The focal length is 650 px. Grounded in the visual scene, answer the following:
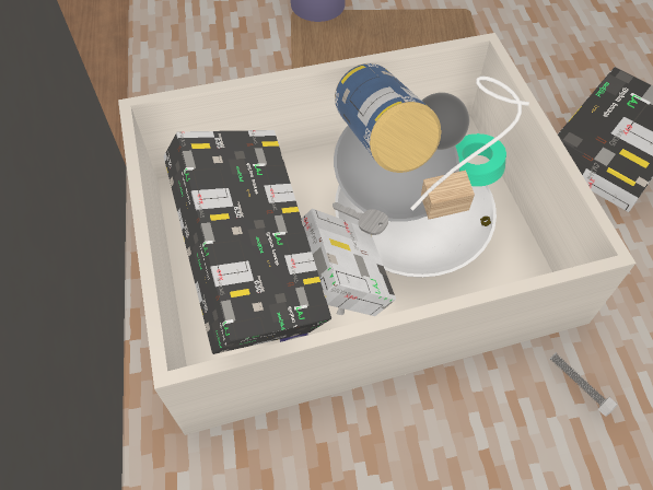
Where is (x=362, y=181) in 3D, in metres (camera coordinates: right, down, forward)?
(0.038, -0.067, 0.678)

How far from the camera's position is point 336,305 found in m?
0.553

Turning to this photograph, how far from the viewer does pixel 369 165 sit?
2.242 ft

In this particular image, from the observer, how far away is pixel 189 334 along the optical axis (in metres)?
0.634

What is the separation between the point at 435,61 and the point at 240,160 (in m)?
0.275

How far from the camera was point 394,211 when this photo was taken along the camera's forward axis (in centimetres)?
66.2

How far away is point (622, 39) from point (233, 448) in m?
0.725

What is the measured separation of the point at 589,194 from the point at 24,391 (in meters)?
0.689

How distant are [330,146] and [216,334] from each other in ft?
1.088

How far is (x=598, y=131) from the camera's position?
28.02 inches

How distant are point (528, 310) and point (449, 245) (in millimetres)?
139

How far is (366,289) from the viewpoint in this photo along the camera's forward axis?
551mm

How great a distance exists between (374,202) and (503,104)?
7.03 inches

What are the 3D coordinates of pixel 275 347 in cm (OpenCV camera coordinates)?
(-3.9, 7.8, 50.1)

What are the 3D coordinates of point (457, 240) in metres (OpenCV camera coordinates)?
(0.138, -0.005, 0.679)

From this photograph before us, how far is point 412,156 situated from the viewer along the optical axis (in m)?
0.565

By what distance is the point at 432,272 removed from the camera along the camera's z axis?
0.637 m

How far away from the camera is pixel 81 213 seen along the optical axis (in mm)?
1150
